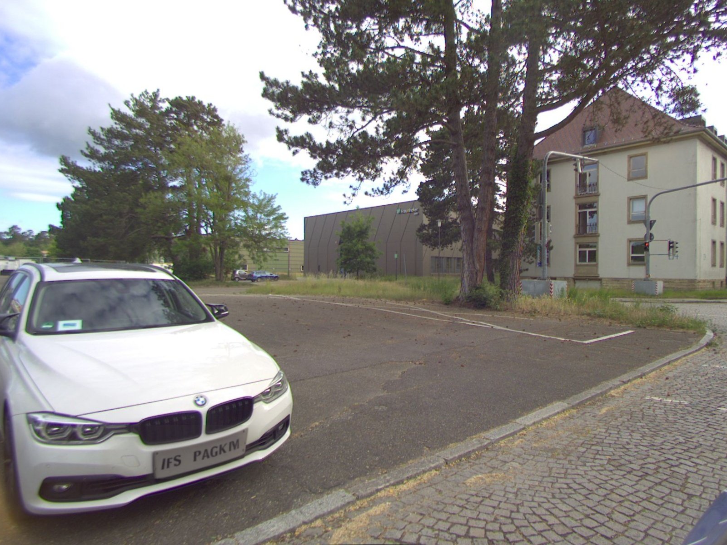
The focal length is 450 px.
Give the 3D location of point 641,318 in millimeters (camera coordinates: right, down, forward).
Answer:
(7398, 1171, 11790)

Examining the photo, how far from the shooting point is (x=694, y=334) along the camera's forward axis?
10.0 m

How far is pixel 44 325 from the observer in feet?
11.6

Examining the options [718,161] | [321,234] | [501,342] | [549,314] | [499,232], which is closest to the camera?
[501,342]

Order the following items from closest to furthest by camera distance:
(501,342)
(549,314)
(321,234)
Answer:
1. (501,342)
2. (549,314)
3. (321,234)

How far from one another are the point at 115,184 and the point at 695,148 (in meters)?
50.2

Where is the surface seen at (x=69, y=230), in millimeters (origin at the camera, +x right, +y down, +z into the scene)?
(-25181, -3499, 39353)

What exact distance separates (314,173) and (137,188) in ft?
99.4

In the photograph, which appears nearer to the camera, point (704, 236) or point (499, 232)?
point (499, 232)

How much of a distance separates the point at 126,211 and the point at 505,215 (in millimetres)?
37235

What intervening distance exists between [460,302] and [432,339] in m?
7.62

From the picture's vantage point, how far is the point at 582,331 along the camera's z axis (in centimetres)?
1053

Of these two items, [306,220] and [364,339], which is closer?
[364,339]

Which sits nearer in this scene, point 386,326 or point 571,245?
point 386,326

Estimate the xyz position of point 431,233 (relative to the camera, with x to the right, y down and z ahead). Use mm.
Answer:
(6454, -3500, 42079)

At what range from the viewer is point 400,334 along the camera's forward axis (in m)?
9.60

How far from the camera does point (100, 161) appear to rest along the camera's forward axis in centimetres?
4325

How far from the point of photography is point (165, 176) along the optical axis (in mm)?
42770

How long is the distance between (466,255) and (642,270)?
2804cm

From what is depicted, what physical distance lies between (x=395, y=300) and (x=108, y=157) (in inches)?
1482

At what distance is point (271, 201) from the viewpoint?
4159 cm

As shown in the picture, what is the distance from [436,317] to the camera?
12.7 metres

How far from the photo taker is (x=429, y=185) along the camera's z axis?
46.9 metres
